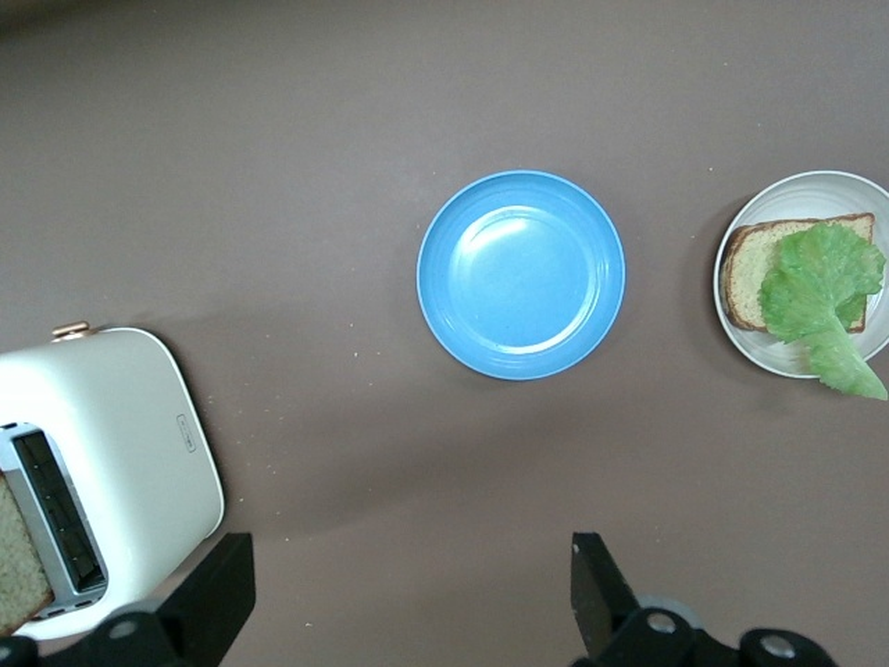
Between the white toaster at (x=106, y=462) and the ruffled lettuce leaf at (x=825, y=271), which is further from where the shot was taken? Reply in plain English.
I think the ruffled lettuce leaf.
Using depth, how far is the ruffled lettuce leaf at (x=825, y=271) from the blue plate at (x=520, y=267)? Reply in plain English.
My estimate is 27.6 cm.
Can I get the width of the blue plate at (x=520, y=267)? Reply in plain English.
Around 19.8 cm, I'd say.
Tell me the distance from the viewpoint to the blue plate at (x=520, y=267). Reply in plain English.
The camera is 52.6 cm from the blue plate at (x=520, y=267).
